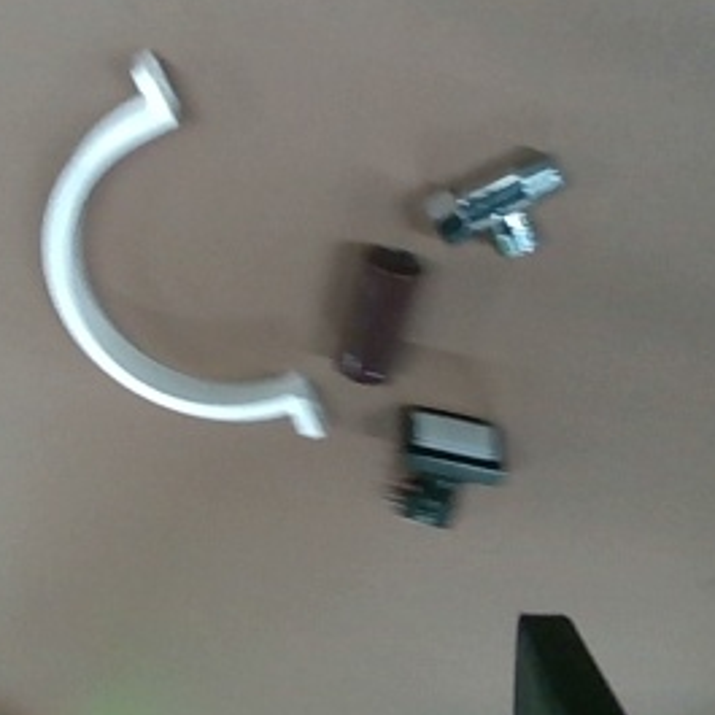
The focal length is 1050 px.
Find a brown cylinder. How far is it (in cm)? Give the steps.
Position in the image: (392, 271)
Opposite edges: (363, 380), (396, 249)
Size in the image = sqrt((396 - 363)^2 + (380 - 249)^2) = 135 px
True size: about 6.4 cm
Distance = focal length * true size / size in the image = 1050 * 6.4 / 135 = 49.8 cm
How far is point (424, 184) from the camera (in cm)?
48.3
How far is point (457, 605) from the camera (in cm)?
58.7
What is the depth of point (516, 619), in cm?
58.9
